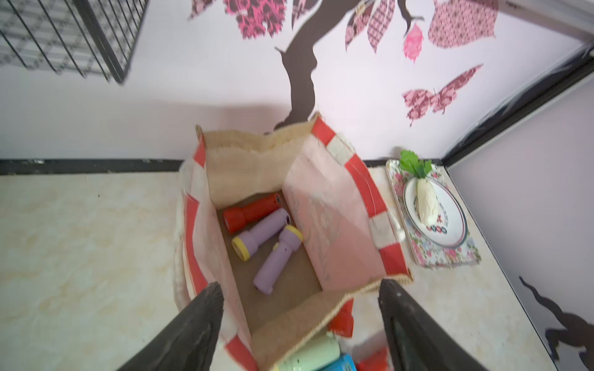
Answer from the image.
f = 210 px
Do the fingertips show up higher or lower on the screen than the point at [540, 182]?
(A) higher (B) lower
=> (B)
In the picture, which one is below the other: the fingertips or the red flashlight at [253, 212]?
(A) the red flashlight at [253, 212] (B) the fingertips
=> (B)
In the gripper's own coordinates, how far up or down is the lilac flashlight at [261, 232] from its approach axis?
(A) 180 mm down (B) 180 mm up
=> (A)
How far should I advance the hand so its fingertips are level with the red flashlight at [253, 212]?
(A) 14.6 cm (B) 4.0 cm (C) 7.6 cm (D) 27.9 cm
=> (D)
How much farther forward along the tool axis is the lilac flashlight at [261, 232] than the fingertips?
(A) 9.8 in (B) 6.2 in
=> (A)
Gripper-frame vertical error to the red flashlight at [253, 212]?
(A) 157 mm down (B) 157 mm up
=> (A)
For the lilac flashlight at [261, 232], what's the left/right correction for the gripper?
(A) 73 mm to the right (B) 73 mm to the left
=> (B)
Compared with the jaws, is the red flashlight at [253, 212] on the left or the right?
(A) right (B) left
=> (B)
